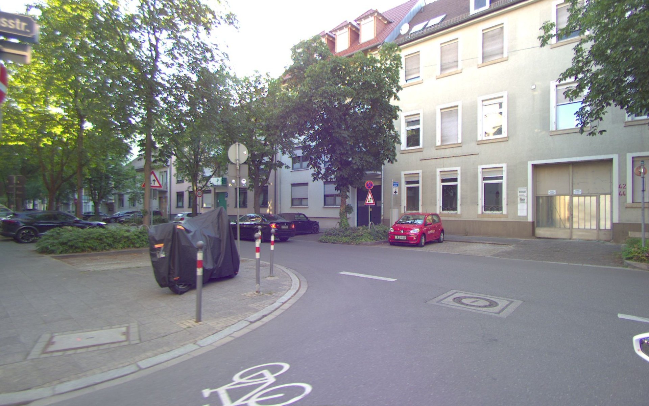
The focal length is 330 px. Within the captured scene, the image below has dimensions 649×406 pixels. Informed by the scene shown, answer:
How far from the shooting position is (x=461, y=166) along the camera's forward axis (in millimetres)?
19242

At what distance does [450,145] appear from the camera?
19.7 metres

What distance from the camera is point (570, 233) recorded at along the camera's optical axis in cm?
1638

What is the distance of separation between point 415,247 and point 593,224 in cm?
909

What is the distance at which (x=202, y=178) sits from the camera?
105ft

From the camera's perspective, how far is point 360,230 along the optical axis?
16.1m

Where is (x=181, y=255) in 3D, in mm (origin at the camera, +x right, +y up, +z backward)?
(-2580, -847, -5885)

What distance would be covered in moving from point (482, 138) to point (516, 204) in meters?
3.89

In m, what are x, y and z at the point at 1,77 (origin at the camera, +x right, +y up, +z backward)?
(-3.24, 1.22, -3.32)

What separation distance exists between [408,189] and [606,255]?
571 inches

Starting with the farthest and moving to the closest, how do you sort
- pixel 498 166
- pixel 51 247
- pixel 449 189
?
pixel 449 189 > pixel 498 166 > pixel 51 247

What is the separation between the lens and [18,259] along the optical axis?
29.4 feet

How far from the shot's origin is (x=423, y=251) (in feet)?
40.8

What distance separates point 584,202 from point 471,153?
5719 millimetres

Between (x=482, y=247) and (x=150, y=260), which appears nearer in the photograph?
(x=150, y=260)

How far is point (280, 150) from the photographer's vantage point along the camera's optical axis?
80.4 feet

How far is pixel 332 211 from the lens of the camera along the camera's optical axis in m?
25.4

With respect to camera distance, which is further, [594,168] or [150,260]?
[594,168]

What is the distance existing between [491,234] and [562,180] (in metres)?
4.20

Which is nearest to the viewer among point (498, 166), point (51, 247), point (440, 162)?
point (51, 247)

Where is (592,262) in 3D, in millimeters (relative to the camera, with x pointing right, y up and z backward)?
(8022, -1655, -10059)

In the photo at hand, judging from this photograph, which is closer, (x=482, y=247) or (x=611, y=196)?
(x=482, y=247)

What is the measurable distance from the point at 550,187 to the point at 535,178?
0.81m
